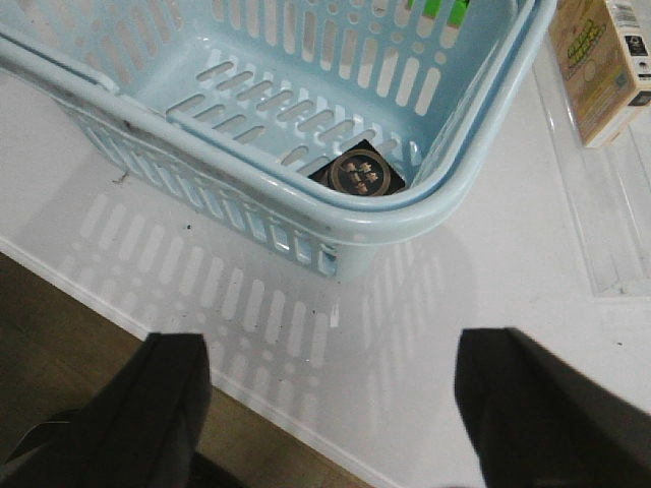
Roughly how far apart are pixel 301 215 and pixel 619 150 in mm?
381

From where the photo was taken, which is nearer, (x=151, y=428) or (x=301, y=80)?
(x=151, y=428)

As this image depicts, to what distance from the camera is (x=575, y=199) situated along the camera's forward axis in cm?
44.8

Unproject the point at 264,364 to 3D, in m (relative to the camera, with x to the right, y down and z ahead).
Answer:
(-0.043, 0.100, 0.378)

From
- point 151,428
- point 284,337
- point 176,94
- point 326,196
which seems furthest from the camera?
point 176,94

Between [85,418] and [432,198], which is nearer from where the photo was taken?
[85,418]

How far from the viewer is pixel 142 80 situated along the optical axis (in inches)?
17.75

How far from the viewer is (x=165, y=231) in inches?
16.33

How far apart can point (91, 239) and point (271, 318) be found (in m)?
0.161

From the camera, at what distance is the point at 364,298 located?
0.402 meters

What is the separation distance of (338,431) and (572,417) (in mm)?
307

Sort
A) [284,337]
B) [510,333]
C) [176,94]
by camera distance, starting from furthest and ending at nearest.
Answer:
[176,94] > [284,337] > [510,333]

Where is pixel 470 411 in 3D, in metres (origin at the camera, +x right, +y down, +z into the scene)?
(0.030, 0.036, 0.103)

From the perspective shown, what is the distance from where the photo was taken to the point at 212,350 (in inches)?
14.95

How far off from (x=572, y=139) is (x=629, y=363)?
0.671ft

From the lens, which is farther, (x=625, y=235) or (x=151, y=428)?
(x=625, y=235)

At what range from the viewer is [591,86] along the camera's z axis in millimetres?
445

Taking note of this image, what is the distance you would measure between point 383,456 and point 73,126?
37.8 centimetres

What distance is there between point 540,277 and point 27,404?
3.510 feet

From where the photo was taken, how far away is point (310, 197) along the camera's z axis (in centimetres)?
22.5

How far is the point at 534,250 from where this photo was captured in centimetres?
42.6

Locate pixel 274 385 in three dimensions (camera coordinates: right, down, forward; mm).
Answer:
(-36, 114, 372)

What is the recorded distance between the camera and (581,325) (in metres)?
0.402
